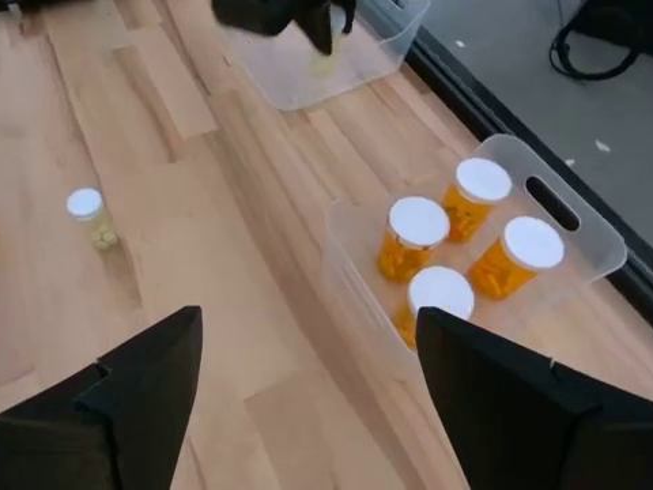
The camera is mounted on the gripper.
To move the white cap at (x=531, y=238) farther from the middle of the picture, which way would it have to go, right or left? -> right
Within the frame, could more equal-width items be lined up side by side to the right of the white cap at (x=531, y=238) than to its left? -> no
